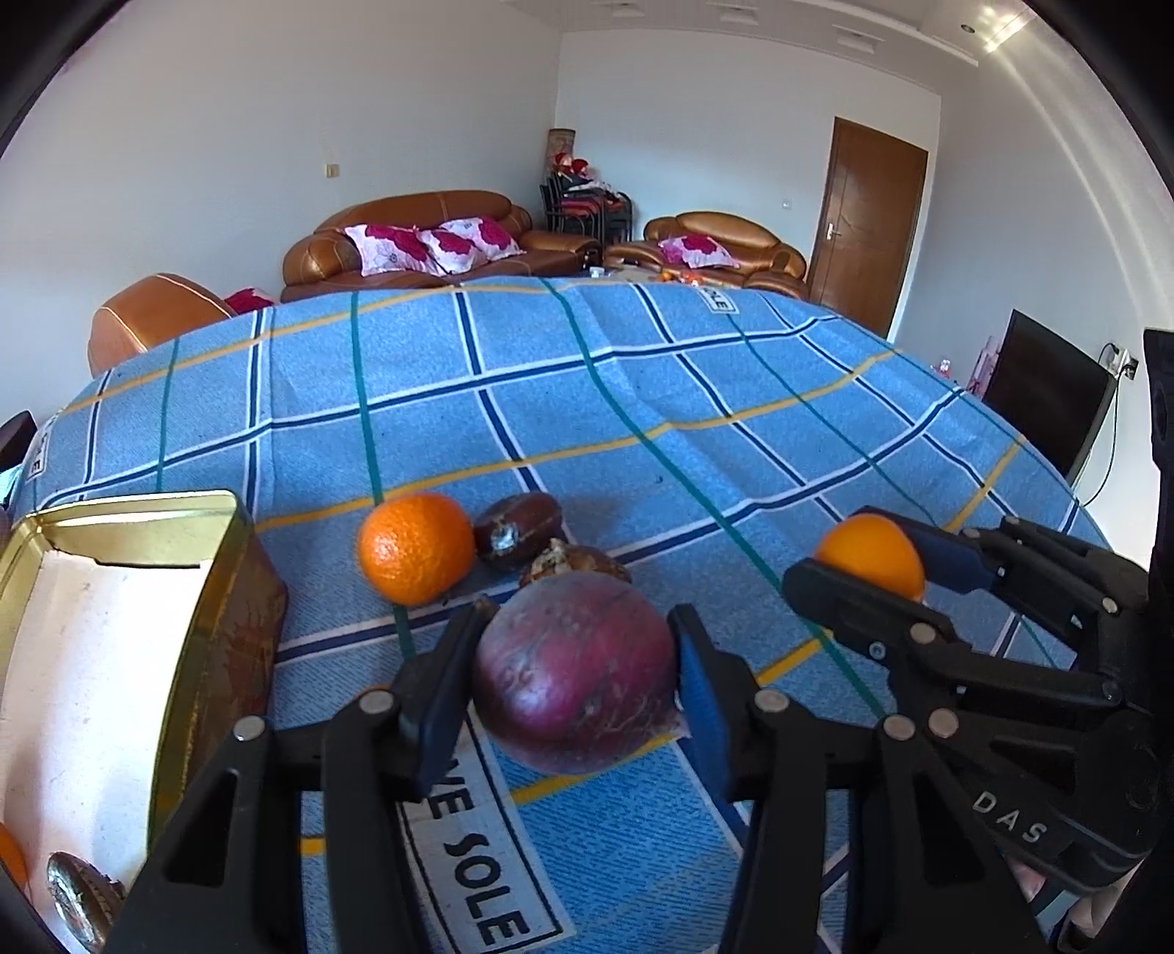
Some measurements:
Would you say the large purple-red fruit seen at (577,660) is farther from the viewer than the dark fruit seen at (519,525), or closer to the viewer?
Closer
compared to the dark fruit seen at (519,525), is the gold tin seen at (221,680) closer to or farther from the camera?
Closer
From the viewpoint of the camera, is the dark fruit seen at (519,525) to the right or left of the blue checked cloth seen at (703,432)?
Left
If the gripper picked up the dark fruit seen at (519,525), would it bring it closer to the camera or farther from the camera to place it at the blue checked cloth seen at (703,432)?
Farther
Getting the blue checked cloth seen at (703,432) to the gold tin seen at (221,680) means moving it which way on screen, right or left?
Left
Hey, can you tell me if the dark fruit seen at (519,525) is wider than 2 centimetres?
Yes
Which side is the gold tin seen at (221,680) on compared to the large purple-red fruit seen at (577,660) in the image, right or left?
Left
